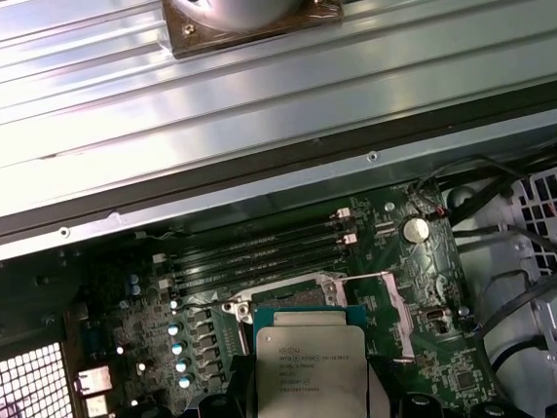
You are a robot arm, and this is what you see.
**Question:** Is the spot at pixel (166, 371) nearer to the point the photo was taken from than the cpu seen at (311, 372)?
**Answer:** No

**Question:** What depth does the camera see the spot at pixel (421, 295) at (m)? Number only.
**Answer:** 0.30

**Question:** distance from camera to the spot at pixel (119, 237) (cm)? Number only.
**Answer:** 26

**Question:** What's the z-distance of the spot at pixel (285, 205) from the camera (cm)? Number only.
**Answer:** 29

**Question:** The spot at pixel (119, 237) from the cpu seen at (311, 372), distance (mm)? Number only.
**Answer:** 171

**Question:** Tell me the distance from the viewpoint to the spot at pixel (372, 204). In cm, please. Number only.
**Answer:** 31

